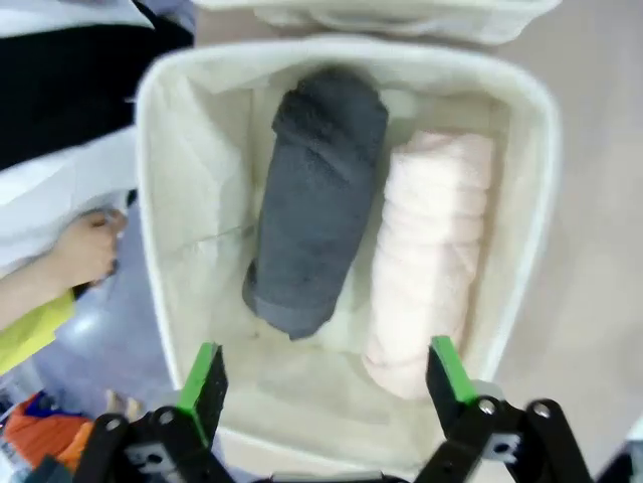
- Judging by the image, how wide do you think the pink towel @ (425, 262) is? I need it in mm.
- 75 mm
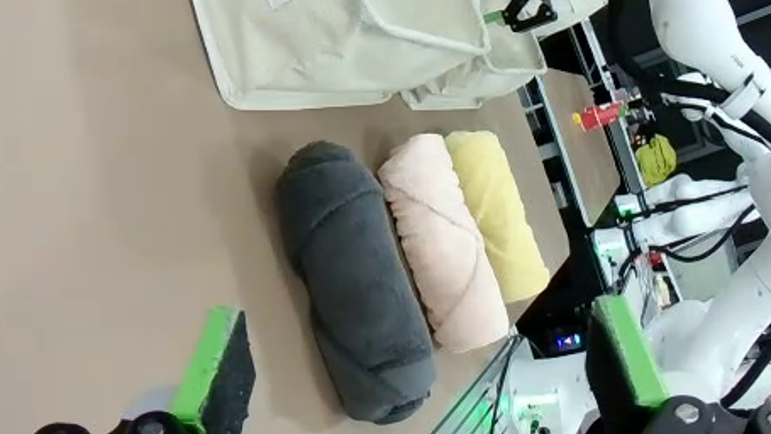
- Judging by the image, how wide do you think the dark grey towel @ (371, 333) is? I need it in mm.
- 70 mm
